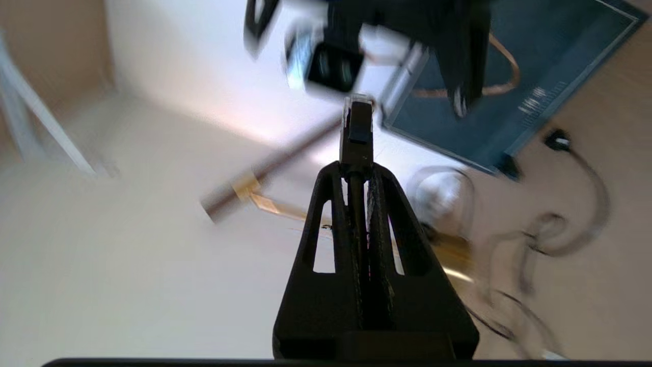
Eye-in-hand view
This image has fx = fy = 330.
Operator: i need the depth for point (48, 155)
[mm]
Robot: Roughly 594 mm
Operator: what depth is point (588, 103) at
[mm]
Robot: Roughly 498 mm
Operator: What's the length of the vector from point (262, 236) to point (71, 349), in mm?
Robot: Roughly 323 mm
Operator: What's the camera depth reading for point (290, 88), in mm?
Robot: Roughly 716 mm
